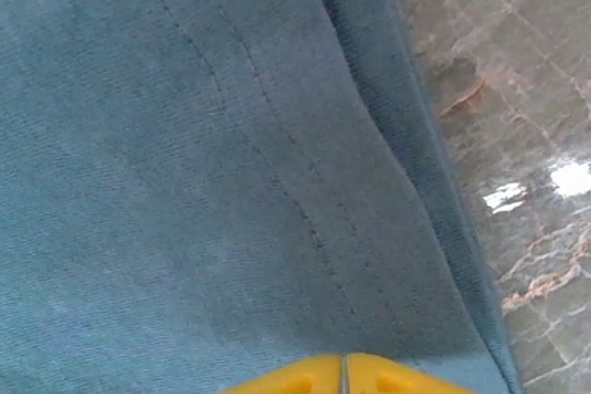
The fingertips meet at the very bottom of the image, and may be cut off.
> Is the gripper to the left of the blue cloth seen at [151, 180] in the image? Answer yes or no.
no
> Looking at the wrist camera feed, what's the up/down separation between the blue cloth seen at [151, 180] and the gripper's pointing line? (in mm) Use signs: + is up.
28
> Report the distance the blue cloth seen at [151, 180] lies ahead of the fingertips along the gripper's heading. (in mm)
14
